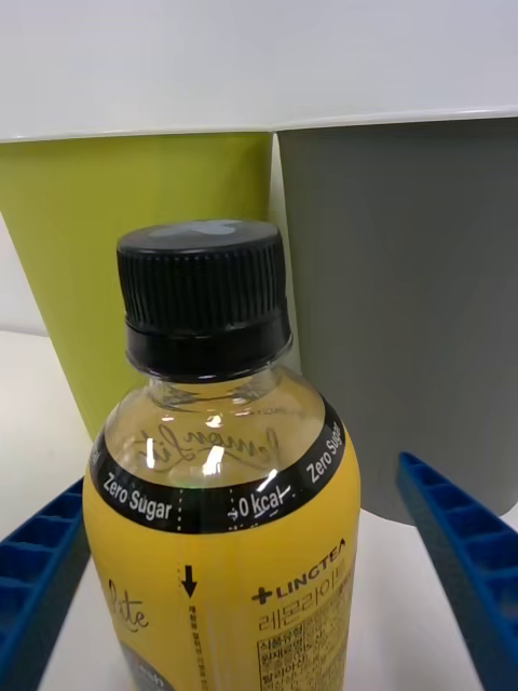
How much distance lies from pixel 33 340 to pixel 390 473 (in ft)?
1.584

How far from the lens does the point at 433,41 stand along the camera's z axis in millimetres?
298

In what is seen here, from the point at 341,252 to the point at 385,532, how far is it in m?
0.176

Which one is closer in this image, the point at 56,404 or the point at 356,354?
the point at 356,354

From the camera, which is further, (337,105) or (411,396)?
(337,105)

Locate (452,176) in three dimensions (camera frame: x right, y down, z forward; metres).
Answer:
(0.077, -0.067, 0.163)

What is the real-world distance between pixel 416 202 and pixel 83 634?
25.9 centimetres

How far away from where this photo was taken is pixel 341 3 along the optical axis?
305 millimetres

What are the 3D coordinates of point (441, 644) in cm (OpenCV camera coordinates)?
(9.1, 14.3, 20.3)

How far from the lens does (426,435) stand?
0.772ft

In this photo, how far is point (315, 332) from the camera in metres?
0.249

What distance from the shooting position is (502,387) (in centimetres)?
21.5

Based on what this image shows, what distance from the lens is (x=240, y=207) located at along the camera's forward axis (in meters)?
0.270

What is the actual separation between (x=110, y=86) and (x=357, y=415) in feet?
1.196

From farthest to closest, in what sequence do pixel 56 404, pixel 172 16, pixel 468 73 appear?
pixel 56 404 > pixel 172 16 > pixel 468 73

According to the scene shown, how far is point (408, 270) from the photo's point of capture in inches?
7.51

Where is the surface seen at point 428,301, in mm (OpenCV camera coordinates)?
(80, -22, 195)

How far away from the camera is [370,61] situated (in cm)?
31.4

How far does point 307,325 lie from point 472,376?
94mm

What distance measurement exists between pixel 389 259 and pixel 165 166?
0.129 metres

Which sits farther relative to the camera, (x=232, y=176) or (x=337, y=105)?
(x=337, y=105)

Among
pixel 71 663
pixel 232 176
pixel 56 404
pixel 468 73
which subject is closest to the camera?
pixel 71 663

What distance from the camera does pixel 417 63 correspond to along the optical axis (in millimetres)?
306
